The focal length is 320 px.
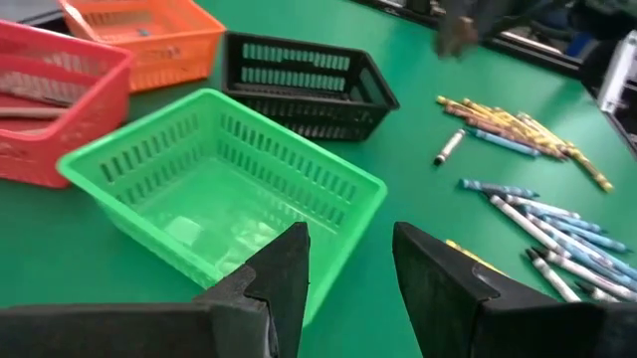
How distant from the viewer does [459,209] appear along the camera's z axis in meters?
0.300

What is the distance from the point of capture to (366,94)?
0.347 m

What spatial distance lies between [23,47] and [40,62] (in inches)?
0.49

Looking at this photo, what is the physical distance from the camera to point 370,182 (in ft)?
0.702

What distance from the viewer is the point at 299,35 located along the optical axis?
47.6 cm

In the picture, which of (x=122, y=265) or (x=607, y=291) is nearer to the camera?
(x=122, y=265)

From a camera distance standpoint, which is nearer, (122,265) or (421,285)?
(421,285)

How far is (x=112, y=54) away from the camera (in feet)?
0.822

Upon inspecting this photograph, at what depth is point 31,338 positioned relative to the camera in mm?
37

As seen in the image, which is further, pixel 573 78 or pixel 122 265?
pixel 573 78

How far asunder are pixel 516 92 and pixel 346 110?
40.5cm

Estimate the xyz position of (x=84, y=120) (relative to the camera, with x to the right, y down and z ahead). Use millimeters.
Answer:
(-153, -39, 206)

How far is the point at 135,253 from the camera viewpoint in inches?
7.94

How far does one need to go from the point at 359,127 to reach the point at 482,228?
0.145m

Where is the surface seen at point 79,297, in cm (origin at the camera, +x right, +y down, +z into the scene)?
(-13.4, 6.5, 17.6)

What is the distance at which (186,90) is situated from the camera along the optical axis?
0.325 metres

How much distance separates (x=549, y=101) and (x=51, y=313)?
0.681 metres

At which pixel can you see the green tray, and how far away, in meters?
[224,189], 0.248 meters
